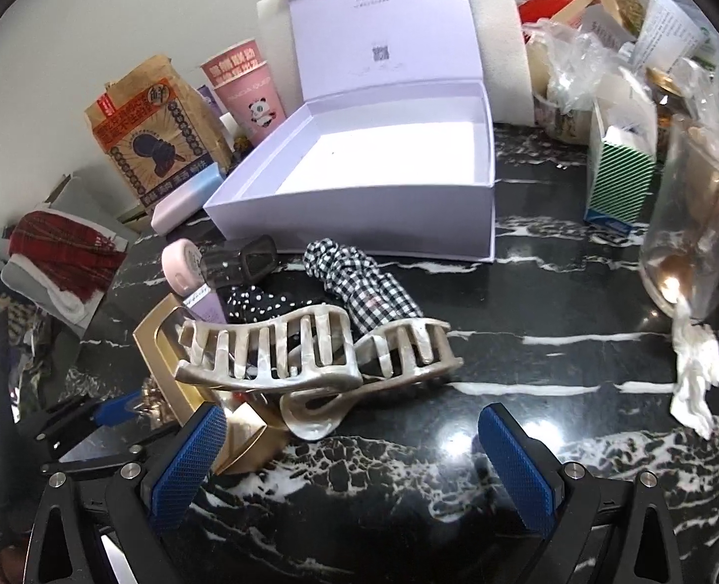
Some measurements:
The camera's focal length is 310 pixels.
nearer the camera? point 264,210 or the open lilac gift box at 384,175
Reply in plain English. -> Of point 264,210 and the open lilac gift box at 384,175, the one in front from the camera's view is point 264,210.
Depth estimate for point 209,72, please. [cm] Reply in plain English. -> Measured from the camera, point 209,72 is 30.0 centimeters away.
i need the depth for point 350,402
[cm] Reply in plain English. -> From the lens, point 350,402 is about 14.7 centimeters away.
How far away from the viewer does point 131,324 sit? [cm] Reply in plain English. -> The distance from the camera to point 131,324 is 26.9 centimeters.
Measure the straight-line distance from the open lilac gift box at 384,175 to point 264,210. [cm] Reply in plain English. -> The segment joining the open lilac gift box at 384,175 and point 264,210 has a length of 12.3 centimeters.
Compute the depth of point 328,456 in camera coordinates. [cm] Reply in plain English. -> Measured from the camera, point 328,456 is 14.2 centimeters away.
